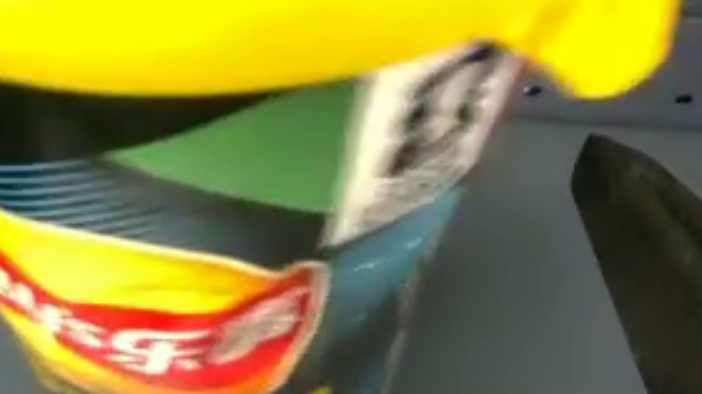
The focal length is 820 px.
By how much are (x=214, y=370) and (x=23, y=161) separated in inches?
1.49

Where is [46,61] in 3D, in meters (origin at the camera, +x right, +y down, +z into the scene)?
(-0.019, -0.009, 0.050)

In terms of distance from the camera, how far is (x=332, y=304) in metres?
0.085

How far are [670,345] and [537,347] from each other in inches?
6.60

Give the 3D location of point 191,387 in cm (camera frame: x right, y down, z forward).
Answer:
(-1.8, 2.1, 9.2)

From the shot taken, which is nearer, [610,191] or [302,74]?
[302,74]

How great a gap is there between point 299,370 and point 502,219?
0.210 m

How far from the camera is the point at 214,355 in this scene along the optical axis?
8.5 cm

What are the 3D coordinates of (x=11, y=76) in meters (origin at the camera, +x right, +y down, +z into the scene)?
(-0.022, -0.008, 0.050)

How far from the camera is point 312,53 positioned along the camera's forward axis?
0.173 feet

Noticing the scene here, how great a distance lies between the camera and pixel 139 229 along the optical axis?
0.213 ft

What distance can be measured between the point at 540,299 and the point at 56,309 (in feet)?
0.729

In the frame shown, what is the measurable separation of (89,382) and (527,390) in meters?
0.191

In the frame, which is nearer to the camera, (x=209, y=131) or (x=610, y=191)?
(x=209, y=131)

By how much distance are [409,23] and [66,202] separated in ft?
0.095

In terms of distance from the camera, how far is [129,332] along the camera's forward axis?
7.9cm

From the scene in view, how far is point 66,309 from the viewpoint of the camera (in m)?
0.078

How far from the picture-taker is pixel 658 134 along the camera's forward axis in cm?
31.9

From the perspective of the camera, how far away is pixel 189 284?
0.238 ft

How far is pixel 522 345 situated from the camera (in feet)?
0.891
